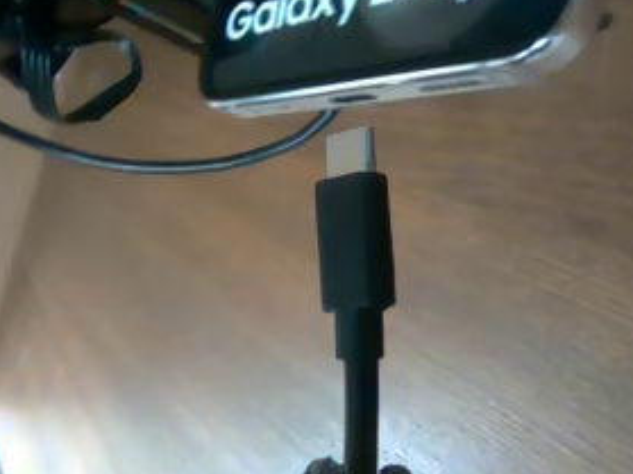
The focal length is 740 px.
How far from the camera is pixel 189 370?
0.45 metres

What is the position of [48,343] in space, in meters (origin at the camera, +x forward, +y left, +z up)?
(0.678, 0.238, -0.095)

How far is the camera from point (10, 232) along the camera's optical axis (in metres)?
0.83

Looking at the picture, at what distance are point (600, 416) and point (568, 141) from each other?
95 mm

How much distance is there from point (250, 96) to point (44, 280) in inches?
26.10

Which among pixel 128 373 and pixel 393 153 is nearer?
pixel 393 153

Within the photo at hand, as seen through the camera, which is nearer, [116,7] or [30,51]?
[116,7]

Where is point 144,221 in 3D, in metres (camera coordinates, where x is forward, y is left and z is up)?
(0.557, 0.126, 0.012)

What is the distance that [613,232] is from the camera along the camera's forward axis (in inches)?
9.08

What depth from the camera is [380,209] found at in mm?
101

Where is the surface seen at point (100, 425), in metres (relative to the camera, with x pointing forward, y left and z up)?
(0.539, 0.153, -0.135)

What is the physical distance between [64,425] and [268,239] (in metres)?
0.30

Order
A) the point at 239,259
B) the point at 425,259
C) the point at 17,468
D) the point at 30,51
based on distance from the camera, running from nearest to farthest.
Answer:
the point at 30,51, the point at 425,259, the point at 239,259, the point at 17,468

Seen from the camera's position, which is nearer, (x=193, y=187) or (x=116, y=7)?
(x=116, y=7)

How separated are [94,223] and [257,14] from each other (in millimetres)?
558

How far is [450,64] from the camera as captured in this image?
0.09 m

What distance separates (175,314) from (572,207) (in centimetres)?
29.8

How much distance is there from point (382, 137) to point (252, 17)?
0.23 meters

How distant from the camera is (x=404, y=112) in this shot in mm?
333

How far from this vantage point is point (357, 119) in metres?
0.36

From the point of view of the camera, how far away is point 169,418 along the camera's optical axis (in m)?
0.46

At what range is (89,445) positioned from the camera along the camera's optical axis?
547 mm

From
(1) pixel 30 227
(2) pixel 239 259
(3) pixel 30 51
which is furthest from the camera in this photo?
(1) pixel 30 227
